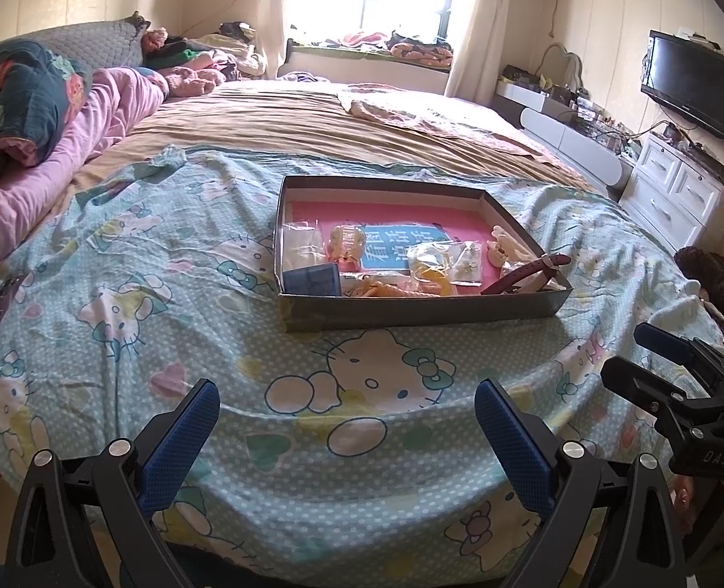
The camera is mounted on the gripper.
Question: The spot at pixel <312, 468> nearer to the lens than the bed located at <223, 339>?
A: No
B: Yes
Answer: B

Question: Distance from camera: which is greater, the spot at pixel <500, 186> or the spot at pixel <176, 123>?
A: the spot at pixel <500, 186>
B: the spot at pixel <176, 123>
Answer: B

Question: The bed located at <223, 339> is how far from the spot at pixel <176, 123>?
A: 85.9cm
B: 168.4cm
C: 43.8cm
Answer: A

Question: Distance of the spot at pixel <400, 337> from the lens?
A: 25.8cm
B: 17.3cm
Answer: A

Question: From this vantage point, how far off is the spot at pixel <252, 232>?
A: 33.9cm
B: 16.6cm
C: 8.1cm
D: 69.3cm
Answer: A

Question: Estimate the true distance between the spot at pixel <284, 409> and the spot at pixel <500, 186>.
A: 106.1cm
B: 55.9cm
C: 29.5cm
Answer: B

